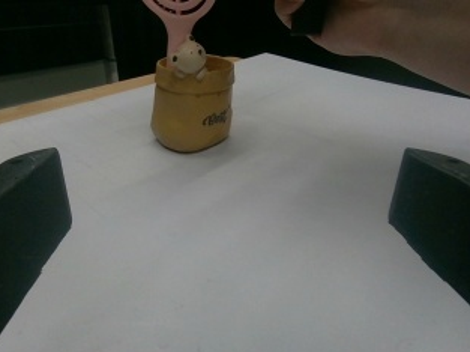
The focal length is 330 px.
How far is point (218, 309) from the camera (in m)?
0.180
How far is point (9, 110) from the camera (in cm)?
43.9
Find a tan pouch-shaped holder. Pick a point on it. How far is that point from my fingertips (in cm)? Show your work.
Where the fingertips would meet: at (228, 166), depth ≈ 10.8 cm
Tan pouch-shaped holder: at (192, 115), depth ≈ 30.1 cm
Forward = object depth − fingertip depth = 30.1 − 10.8 = 19.3 cm
Right of the fingertips ≈ -2.4 cm
Down from the fingertips ≈ -5.6 cm
Distance = √(forward² + right² + down²) = √(19.3² + (-2.4)² + (-5.6)²) = 20.2 cm
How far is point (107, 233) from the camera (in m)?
0.225
